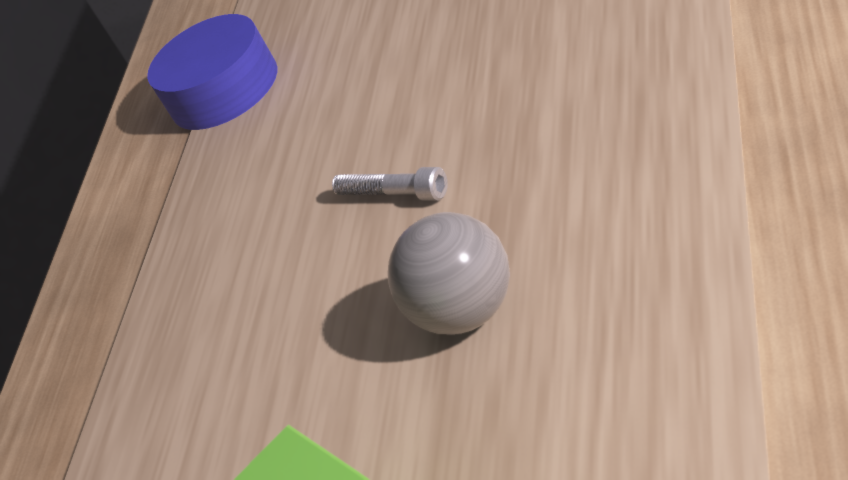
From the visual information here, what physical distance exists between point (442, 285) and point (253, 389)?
0.088 meters

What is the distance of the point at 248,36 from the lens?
607mm

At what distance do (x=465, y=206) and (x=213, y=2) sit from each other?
258 mm

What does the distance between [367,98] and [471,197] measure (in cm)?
9.5

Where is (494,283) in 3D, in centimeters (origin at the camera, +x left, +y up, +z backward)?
(-2.2, -1.4, -43.3)

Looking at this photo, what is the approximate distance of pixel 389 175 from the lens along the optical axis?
0.514 metres

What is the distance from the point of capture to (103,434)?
487 mm

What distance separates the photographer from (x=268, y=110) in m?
0.600

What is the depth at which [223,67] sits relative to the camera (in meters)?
0.595

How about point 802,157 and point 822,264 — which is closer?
point 822,264

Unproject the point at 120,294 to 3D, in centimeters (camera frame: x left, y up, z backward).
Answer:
(12.1, -2.2, -54.8)

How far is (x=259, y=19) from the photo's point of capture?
2.175 ft

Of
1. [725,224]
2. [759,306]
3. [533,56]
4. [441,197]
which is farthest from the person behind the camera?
[533,56]

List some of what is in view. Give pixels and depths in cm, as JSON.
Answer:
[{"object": "ball", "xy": [448, 273], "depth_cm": 42.7}]

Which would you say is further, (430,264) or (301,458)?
(430,264)

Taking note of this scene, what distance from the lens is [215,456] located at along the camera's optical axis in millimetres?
457

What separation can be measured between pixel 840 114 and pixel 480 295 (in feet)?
0.460

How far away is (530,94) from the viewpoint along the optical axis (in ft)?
1.752
